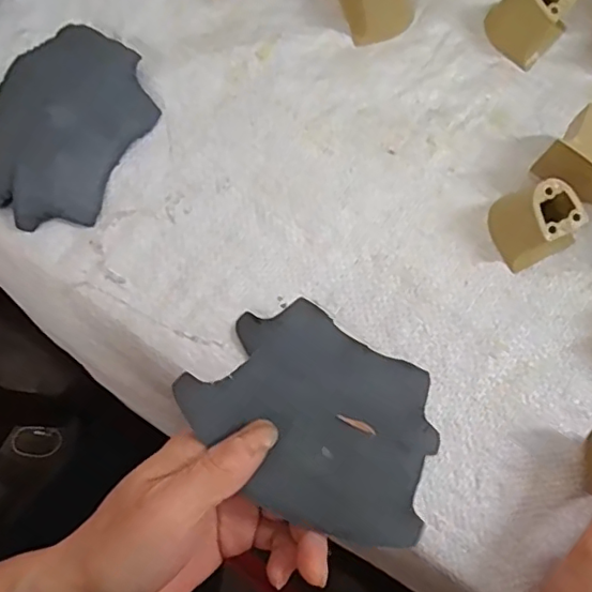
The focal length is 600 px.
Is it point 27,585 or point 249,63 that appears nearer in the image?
point 27,585

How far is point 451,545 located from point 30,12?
0.415m

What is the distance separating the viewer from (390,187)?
0.377 metres

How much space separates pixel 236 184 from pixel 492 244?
0.518ft

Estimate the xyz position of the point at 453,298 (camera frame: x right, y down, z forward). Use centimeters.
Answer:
(9.2, 0.2, 35.6)

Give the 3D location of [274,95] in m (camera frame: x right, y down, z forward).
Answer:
(-0.013, -0.123, 0.393)

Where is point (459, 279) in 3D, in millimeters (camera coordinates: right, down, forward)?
(97, -8, 360)

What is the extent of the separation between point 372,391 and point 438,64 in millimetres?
222

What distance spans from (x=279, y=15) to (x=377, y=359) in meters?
0.233

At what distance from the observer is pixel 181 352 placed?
34.0 centimetres

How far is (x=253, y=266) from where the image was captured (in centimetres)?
35.6

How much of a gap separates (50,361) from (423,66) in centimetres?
86.6

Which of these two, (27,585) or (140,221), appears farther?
(140,221)

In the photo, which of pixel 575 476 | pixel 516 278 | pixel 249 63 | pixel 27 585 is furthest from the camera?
pixel 249 63

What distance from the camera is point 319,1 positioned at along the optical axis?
1.376 ft

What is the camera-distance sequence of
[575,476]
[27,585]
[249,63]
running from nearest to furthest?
1. [27,585]
2. [575,476]
3. [249,63]

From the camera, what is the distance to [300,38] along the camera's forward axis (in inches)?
15.92

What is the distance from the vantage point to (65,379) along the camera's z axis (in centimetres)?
106.5

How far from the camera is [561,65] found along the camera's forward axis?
408 millimetres

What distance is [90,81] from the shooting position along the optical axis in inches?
14.80

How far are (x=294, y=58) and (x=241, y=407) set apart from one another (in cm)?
24.9

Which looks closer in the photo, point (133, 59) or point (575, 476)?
point (575, 476)

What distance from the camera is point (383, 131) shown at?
39.0cm
